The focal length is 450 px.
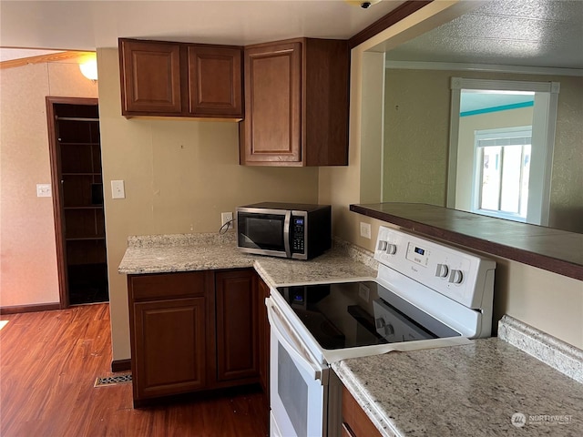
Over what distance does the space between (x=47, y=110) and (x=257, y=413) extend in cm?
304

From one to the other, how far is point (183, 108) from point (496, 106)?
14.9ft

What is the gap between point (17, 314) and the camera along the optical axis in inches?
156

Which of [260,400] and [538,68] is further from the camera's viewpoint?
[538,68]

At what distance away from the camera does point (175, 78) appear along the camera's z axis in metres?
2.55

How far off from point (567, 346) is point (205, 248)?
6.81ft

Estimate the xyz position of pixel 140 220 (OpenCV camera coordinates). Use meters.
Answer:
(-0.96, 0.01, 2.84)

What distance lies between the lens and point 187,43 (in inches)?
100.0

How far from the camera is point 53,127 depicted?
381 centimetres

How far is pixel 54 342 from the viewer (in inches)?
133

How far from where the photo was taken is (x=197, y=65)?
2.58 m

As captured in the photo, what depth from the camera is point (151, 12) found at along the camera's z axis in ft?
6.60

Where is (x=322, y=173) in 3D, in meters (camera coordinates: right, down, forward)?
(0.21, -0.31, 3.03)

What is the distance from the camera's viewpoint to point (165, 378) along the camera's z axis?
246 cm

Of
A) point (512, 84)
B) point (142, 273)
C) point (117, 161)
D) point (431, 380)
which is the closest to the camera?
point (431, 380)

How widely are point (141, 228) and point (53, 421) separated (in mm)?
1167

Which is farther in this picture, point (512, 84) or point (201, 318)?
point (512, 84)

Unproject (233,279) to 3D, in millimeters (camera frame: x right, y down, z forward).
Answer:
(-323, 339, 2494)

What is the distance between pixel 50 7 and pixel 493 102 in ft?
16.3

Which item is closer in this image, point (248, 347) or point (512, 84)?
point (248, 347)

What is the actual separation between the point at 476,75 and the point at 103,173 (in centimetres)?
276

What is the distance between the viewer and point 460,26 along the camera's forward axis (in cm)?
239

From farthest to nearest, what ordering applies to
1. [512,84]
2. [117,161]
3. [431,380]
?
[512,84], [117,161], [431,380]
